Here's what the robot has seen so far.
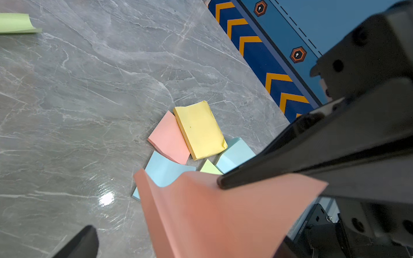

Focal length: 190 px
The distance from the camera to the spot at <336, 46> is 111 mm.
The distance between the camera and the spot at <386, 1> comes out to 519 mm.
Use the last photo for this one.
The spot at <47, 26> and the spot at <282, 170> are 422 mm apart.
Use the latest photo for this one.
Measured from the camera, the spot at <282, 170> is 91 mm away.
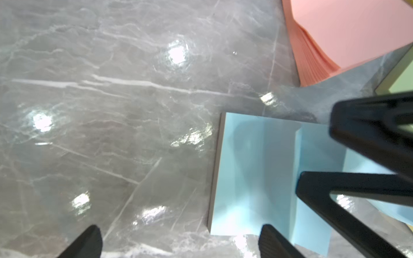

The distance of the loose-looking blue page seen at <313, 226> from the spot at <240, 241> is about 49 mm.
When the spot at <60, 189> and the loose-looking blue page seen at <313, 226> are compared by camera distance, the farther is the loose-looking blue page seen at <313, 226>.
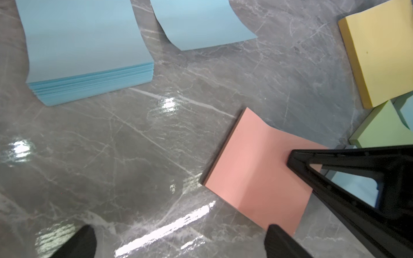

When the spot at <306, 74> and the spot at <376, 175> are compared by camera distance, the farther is the spot at <306, 74>.
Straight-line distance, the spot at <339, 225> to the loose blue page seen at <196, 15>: 250 mm.
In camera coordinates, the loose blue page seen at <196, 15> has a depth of 173 mm.
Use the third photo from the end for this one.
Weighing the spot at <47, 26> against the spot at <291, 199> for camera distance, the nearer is the spot at <291, 199>.
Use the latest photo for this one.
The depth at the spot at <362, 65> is 247 mm.
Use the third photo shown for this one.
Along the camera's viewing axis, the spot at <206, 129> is 173 mm out.
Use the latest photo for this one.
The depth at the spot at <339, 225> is 230 mm.
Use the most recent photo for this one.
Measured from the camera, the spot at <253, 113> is 189 mm away.
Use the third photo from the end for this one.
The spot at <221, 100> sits 493 mm from the camera.
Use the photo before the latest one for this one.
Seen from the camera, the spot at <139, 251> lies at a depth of 125 mm.
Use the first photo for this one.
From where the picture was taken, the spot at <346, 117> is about 86 mm away.
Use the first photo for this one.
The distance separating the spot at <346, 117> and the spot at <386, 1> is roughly 634 mm.
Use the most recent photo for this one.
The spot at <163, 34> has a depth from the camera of 163 mm.
